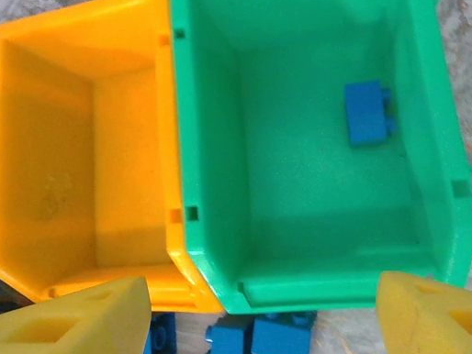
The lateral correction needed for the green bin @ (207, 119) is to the left.
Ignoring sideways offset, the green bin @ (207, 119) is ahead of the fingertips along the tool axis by 0.101 metres.
